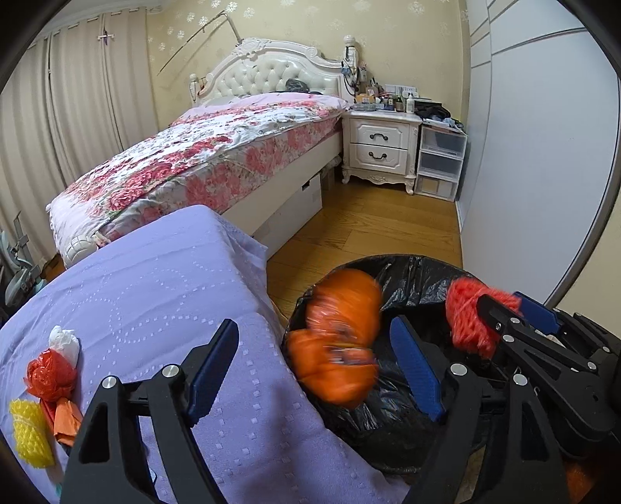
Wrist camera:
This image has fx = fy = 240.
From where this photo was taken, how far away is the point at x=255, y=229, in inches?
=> About 37.6 in.
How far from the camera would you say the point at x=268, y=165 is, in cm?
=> About 89.8 cm.
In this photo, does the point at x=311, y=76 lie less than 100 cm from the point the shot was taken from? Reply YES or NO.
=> NO.
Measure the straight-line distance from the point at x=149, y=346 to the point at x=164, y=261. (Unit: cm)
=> About 11.0 cm.
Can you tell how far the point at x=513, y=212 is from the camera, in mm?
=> About 520 mm.
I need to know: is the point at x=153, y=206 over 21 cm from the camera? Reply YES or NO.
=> YES.
